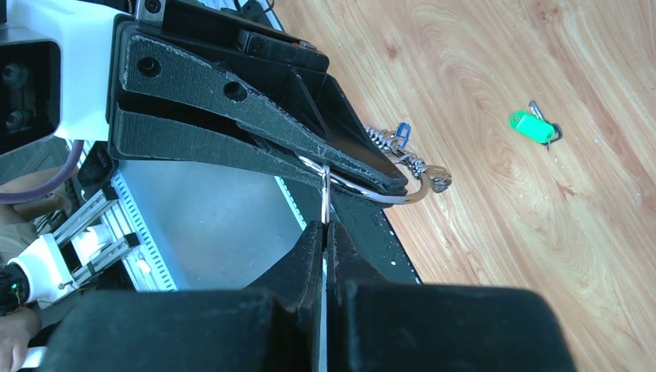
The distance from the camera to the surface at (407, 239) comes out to 46.0 centimeters.
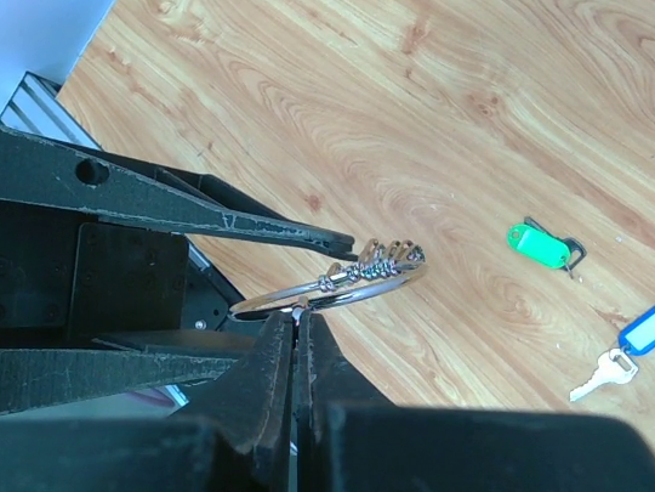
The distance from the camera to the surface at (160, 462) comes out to 3.1 centimeters.
